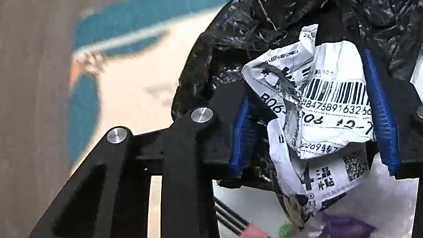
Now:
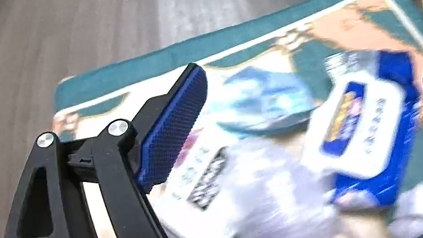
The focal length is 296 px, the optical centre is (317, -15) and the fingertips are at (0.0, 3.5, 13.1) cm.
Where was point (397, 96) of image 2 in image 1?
out of view
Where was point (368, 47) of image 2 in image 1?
out of view
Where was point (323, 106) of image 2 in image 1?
[422, 63]
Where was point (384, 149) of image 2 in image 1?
out of view
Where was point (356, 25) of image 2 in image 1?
out of view
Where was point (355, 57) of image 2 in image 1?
out of view
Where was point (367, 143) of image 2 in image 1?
out of view
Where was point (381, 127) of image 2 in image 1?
out of view
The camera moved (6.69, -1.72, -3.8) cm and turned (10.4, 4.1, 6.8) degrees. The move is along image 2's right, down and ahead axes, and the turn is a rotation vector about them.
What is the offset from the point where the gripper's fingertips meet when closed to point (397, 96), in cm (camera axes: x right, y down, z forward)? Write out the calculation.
Match in image 1: out of view, so can't triangulate
Depth by eye ≈ 24.5 cm
Right of the camera ≈ 7.2 cm
Down from the camera ≈ 9.9 cm
From the fingertips = (right, down, depth) - fingertips = (7.2, 9.9, 24.5) - (0.0, 3.5, 13.1) = (7.2, 6.4, 11.4) cm
Would closing now pinch that exact spot? no
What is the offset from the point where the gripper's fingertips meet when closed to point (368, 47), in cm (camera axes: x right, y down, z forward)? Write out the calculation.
Match in image 1: out of view, so can't triangulate
Depth by eye ≈ 32.2 cm
Right of the camera ≈ 5.7 cm
Down from the camera ≈ 6.9 cm
From the fingertips = (right, down, depth) - fingertips = (5.7, 6.9, 32.2) - (0.0, 3.5, 13.1) = (5.7, 3.4, 19.1) cm
Would closing now pinch that exact spot? no
